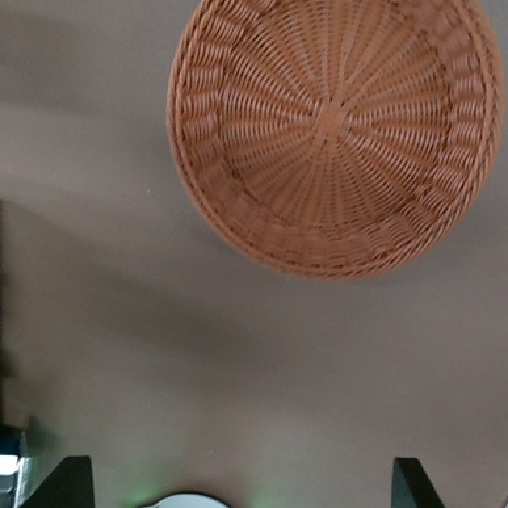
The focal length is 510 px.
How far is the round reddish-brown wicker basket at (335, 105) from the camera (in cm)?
44.5
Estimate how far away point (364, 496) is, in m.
0.696
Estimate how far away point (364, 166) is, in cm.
49.9
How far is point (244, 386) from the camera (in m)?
0.641
